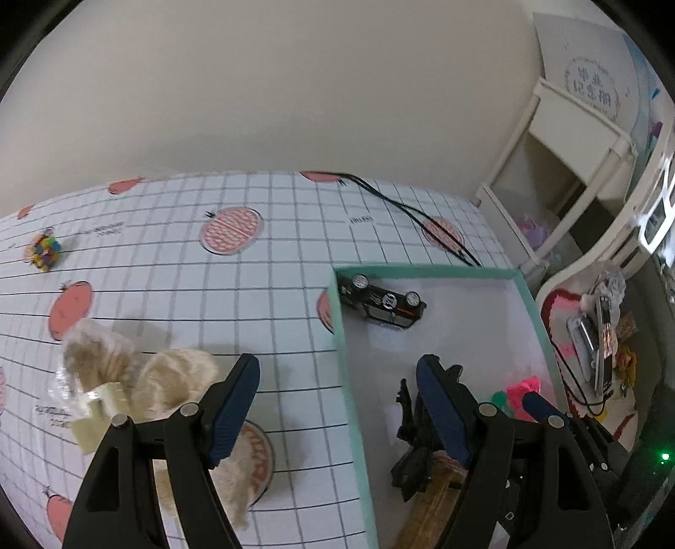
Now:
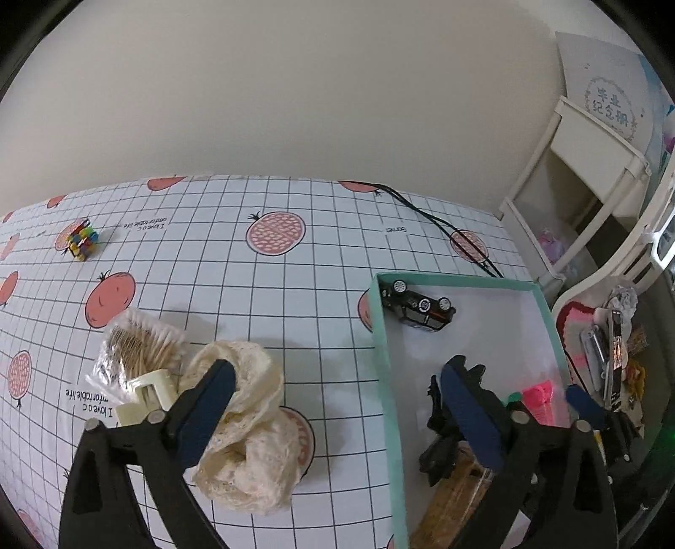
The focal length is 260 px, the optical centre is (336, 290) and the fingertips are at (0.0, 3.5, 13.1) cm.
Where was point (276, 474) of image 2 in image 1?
[226, 495]
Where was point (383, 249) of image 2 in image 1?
[347, 241]
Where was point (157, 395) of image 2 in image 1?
[109, 410]
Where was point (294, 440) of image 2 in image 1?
[245, 457]
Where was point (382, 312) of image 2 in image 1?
[340, 311]
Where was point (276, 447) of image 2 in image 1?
[226, 466]
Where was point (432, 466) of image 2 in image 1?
[405, 481]
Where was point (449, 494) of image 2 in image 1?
[426, 508]
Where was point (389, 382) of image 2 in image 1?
[349, 390]
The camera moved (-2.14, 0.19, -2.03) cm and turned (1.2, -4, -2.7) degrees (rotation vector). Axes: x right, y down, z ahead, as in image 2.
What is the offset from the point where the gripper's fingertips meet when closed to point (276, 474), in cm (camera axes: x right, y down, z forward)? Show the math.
Match in image 1: (226, 495)
Lens distortion: too large to triangulate
Depth by eye ~ 11.7 cm
Right of the camera ~ -3.4 cm
Down from the camera ~ 10.4 cm
From the fingertips = (right, down, depth) - fingertips = (-3.4, 10.4, 11.7) - (0.0, 3.5, 13.1) = (-3.4, 6.9, -1.4) cm
Between the fingers? no
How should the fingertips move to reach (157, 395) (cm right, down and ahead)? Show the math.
Match in image 1: (109, 410)
Lens distortion: too large to triangulate
Depth by eye ~ 12.7 cm
Right of the camera ~ -11.5 cm
Down from the camera ~ 6.7 cm
From the fingertips = (right, down, depth) - fingertips = (-11.5, 6.7, 12.7) - (0.0, 3.5, 13.1) = (-11.5, 3.2, -0.4) cm
Between the fingers? no
